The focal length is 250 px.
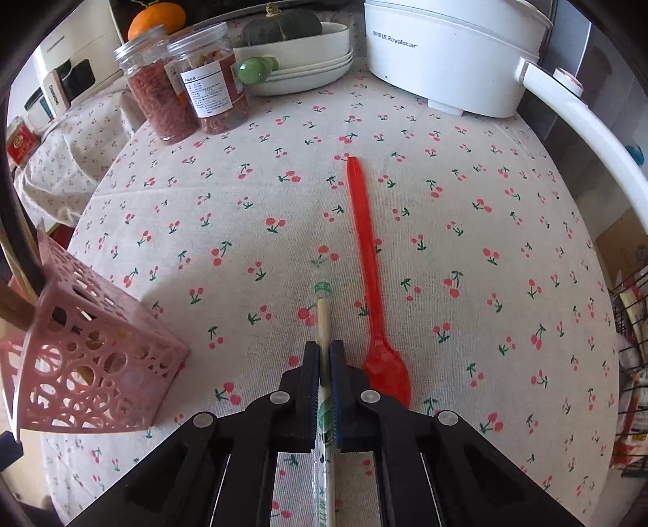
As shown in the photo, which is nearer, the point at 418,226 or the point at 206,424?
the point at 206,424

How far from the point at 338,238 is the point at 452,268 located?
2.92 inches

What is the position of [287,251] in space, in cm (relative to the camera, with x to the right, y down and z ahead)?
(-2.4, -2.0, 15.1)

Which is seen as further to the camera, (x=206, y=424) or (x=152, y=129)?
(x=152, y=129)

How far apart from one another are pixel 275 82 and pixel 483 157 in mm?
224

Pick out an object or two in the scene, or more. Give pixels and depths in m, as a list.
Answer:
- red plastic spoon (367,260): 0.146 m
- wrapped chopsticks (324,324): 0.129 m

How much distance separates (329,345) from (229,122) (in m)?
0.23

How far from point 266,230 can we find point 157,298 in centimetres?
9.1

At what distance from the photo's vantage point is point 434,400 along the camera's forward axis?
0.11 metres

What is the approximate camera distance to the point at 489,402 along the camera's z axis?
0.11 metres

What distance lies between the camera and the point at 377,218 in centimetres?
15.7

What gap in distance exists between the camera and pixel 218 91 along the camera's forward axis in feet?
0.54

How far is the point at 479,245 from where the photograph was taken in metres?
0.15

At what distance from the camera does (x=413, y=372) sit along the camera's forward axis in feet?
0.39

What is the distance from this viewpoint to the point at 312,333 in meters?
0.13

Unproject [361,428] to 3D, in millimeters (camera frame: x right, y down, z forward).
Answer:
(11, 44, 67)

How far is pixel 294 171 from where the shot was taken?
17.7cm

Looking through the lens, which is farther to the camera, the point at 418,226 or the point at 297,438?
the point at 418,226
